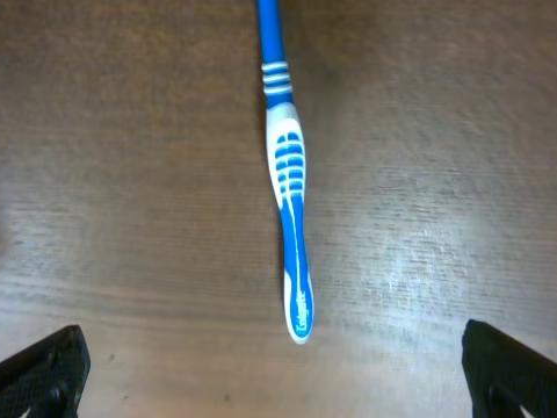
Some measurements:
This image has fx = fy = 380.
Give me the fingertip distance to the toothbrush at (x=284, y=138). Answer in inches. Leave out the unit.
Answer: 2.6
